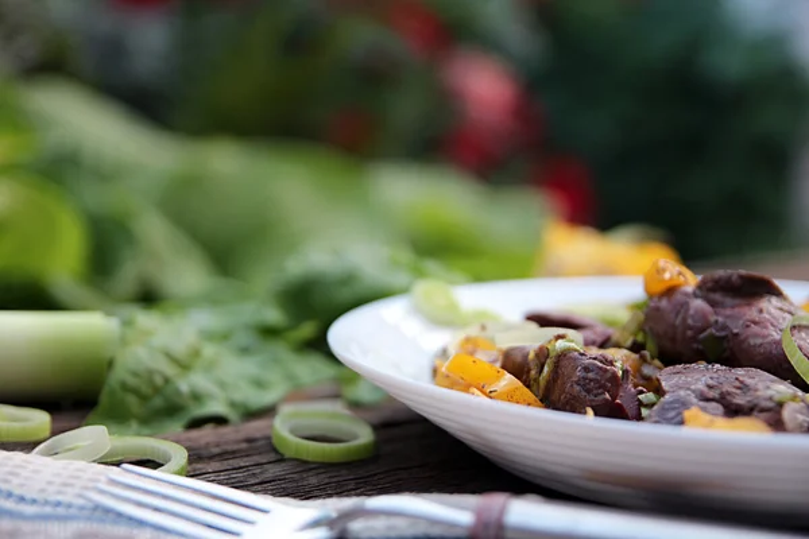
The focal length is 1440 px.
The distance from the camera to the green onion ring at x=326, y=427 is 45.2cm.
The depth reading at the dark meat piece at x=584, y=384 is 37.2cm.
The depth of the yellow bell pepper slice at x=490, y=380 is 39.2cm.
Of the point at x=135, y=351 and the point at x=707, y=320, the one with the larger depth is the point at x=135, y=351.
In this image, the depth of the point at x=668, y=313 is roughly 42.3cm.
